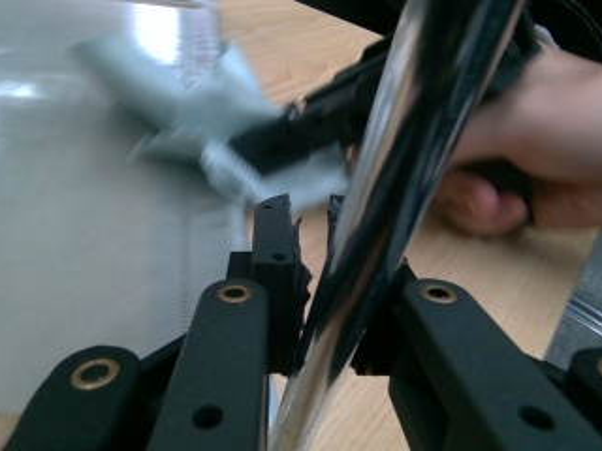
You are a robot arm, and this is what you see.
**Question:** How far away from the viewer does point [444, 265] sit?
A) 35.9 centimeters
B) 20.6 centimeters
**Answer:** B) 20.6 centimeters

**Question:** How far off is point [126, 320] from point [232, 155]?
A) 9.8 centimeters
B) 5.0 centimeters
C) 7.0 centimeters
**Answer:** A) 9.8 centimeters

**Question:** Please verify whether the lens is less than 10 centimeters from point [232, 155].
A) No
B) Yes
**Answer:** A) No

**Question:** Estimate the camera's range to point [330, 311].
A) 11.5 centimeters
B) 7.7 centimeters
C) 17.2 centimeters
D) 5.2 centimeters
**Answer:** B) 7.7 centimeters

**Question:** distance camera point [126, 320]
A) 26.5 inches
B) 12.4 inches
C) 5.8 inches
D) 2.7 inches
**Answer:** C) 5.8 inches

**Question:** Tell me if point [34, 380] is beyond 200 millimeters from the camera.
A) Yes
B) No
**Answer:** B) No

